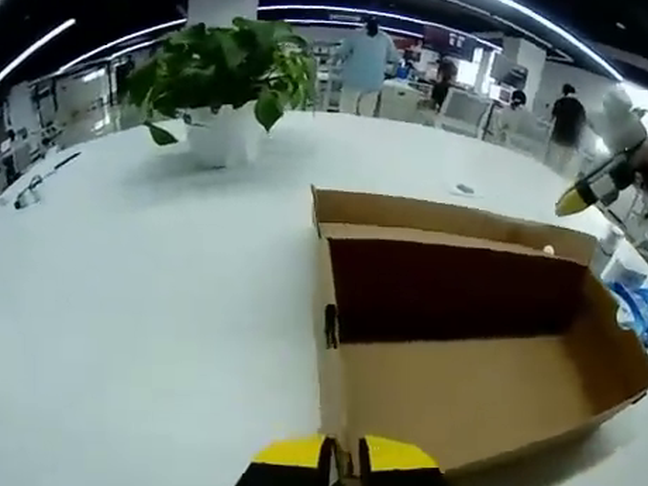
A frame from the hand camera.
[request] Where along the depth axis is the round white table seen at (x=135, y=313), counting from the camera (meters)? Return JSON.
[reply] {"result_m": 0.252}
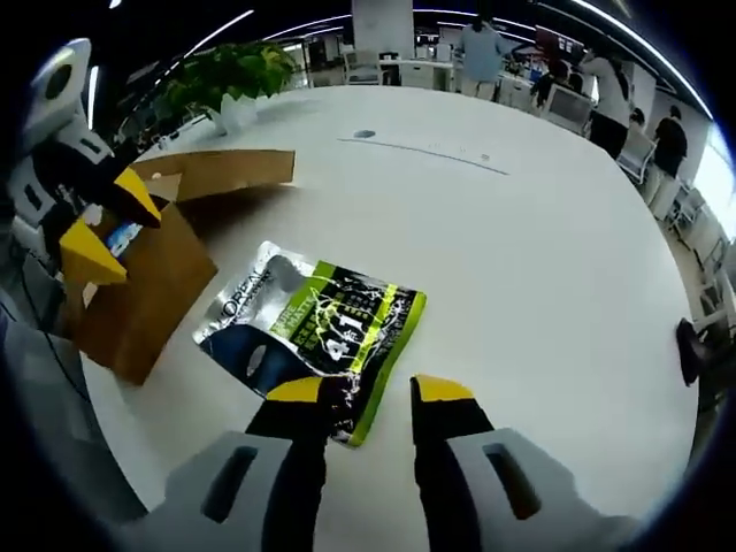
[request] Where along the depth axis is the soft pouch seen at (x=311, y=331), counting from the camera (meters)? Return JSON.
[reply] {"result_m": 0.167}
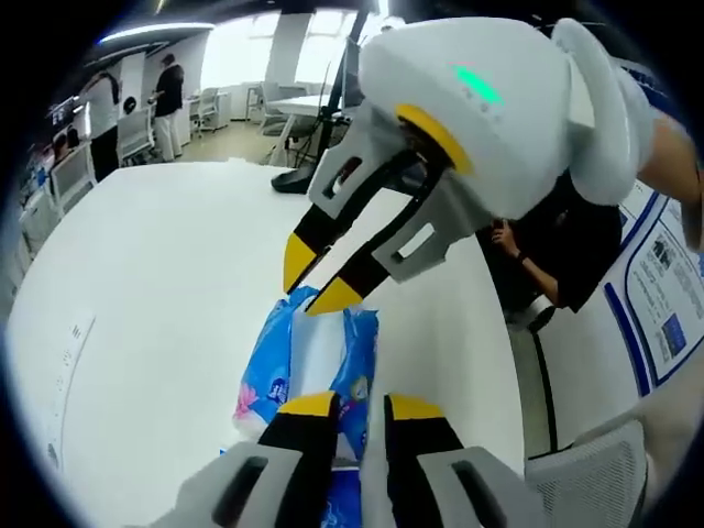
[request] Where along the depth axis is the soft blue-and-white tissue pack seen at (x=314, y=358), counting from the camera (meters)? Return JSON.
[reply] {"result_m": 0.151}
